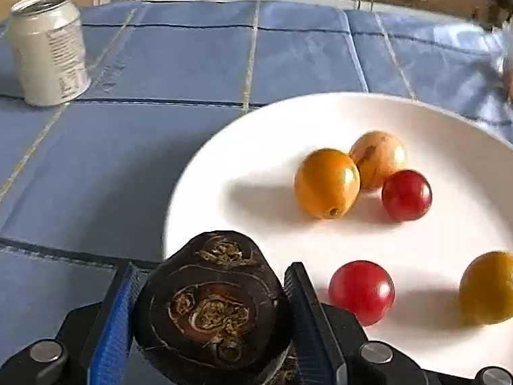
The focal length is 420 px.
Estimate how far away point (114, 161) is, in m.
0.287
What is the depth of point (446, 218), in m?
0.234
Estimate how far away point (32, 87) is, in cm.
32.7
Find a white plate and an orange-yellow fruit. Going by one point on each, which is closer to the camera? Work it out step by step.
White plate: pixel (490, 199), depth ≈ 24.0 cm
Orange-yellow fruit: pixel (325, 181), depth ≈ 21.5 cm
Comparison: 21.5 < 24.0
Closer to the camera: orange-yellow fruit
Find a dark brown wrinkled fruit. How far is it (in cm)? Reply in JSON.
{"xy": [212, 322], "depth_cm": 9.9}
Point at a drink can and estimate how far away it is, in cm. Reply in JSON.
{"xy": [43, 25], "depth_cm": 29.6}
